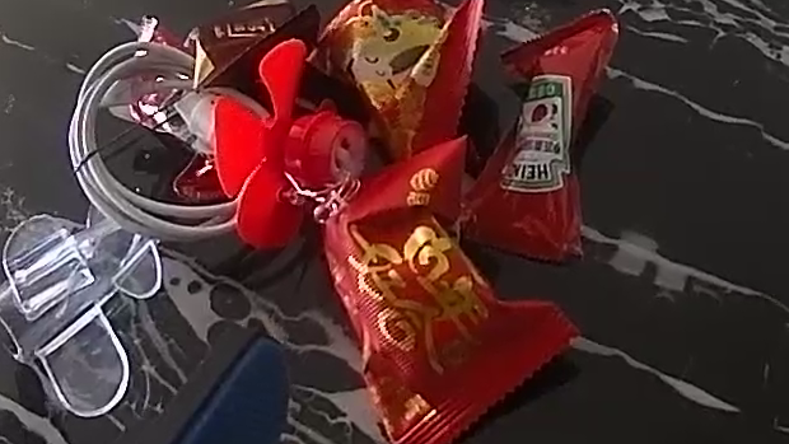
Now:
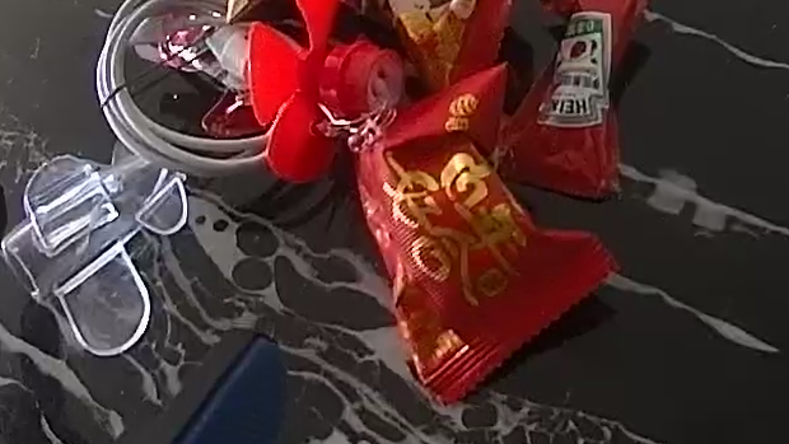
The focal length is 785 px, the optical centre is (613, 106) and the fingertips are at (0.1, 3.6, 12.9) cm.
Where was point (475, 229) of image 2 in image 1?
[438, 301]
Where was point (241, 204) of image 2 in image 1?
[213, 266]
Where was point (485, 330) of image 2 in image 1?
[451, 395]
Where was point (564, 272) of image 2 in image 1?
[525, 340]
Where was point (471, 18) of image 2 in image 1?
[432, 86]
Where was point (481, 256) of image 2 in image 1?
[444, 327]
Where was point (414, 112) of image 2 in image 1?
[377, 183]
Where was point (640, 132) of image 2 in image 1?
[602, 193]
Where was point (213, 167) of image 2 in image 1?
[183, 233]
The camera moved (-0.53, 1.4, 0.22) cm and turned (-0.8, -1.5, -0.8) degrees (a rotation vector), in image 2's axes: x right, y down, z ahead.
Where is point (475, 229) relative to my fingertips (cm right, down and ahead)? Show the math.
Match in image 1: (438, 301)
Lens distortion: too large to triangulate
Depth ≈ 16.8 cm
Right of the camera = (x − centre x) × depth ÷ focal length = (475 − 613) × 16.8 ÷ 785 = -3.0 cm
Down from the camera = (y − centre y) × depth ÷ focal length = (229 − 106) × 16.8 ÷ 785 = 2.6 cm
From the fingertips = (right, down, depth) − fingertips = (-3.0, 2.6, 16.8) − (0.1, 3.6, 12.9) = (-3.1, -1.0, 3.9) cm
Would closing now pinch that exact spot? no
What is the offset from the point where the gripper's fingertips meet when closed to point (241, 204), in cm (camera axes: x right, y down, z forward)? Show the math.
Match in image 1: (213, 266)
Lens distortion: too large to triangulate
Depth ≈ 20.2 cm
Right of the camera ≈ -10.5 cm
Down from the camera ≈ 2.8 cm
From the fingertips = (right, down, depth) − fingertips = (-10.5, 2.8, 20.2) − (0.1, 3.6, 12.9) = (-10.6, -0.8, 7.3) cm
Would closing now pinch that exact spot? no
